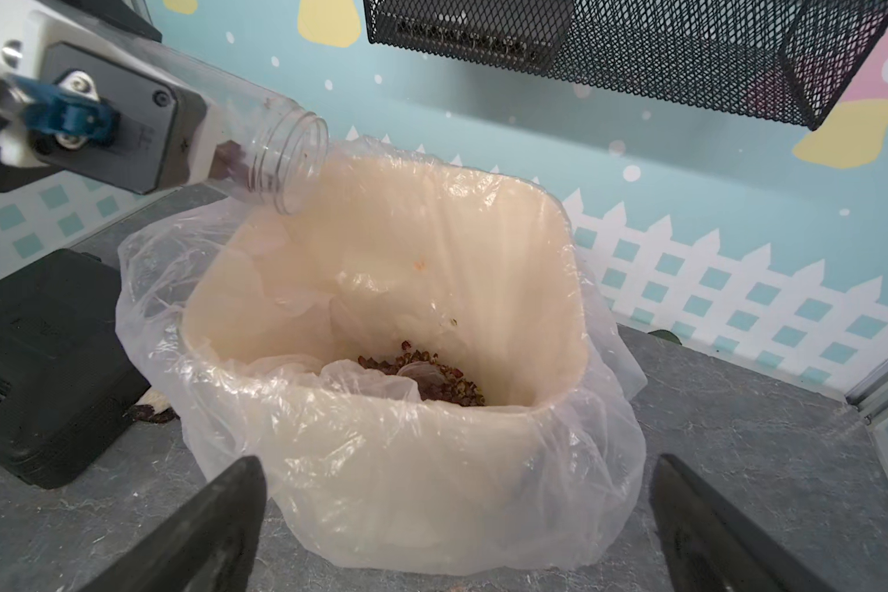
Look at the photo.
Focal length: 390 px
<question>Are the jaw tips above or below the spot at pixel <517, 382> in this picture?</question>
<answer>Below.</answer>
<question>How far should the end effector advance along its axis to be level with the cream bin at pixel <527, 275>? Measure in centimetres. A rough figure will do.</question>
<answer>~23 cm.</answer>
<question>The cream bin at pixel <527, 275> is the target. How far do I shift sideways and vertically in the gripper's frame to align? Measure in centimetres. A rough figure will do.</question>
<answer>Right by 5 cm, down by 7 cm.</answer>
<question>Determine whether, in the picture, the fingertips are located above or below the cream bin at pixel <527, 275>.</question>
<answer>Below.</answer>
